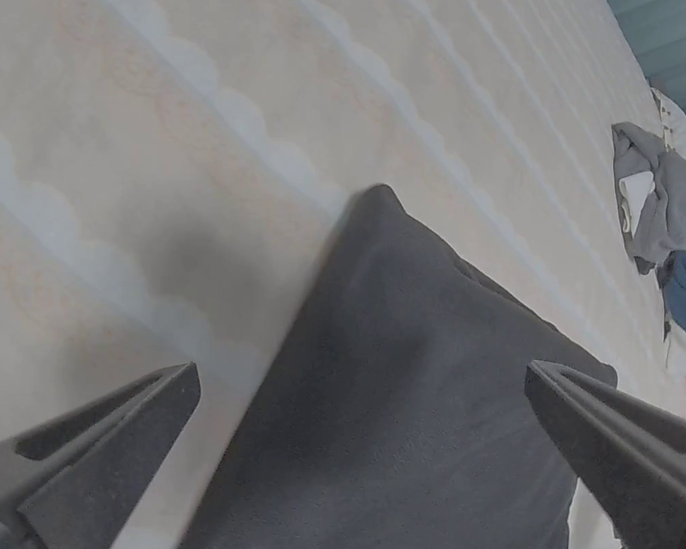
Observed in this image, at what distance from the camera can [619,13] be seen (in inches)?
36.08

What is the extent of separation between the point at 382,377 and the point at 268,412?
4.5 cm

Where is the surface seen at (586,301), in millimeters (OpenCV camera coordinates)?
(241, 36, 315)

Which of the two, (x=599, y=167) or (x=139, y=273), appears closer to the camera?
(x=139, y=273)

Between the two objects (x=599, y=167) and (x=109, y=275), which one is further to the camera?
(x=599, y=167)

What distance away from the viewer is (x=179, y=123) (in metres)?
0.117

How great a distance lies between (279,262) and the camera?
14.0cm

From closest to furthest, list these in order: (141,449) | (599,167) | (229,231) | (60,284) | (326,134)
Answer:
1. (141,449)
2. (60,284)
3. (229,231)
4. (326,134)
5. (599,167)

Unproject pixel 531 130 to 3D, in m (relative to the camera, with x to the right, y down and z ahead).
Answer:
(0.165, -0.120, 0.268)

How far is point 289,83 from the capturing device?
5.58 inches

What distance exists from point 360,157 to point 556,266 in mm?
215

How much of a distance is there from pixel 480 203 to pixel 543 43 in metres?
0.269

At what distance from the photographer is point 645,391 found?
474mm

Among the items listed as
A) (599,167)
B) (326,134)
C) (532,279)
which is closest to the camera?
(326,134)

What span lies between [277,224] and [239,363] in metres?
0.055

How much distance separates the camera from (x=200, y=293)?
0.403ft

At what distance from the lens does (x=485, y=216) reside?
219 millimetres

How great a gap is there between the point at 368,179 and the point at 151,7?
122 millimetres

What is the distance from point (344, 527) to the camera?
0.136m

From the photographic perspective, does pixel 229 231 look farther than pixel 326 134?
No

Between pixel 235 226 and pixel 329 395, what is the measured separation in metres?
0.074

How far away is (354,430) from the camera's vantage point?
0.139 metres

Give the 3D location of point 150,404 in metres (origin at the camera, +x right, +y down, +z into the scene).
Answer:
(-0.044, 0.031, 0.077)
